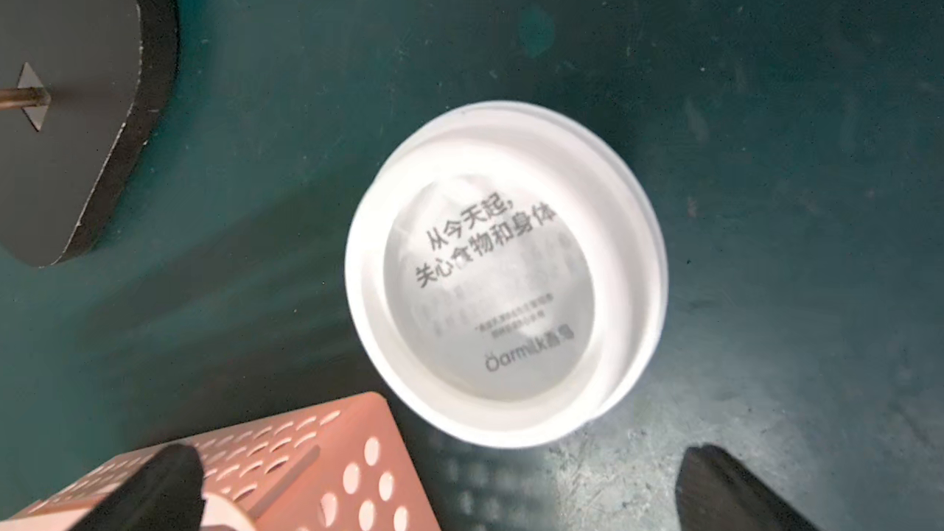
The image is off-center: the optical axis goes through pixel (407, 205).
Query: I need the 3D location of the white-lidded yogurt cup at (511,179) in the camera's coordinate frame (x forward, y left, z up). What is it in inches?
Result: (3.7, -0.6, 0.1)
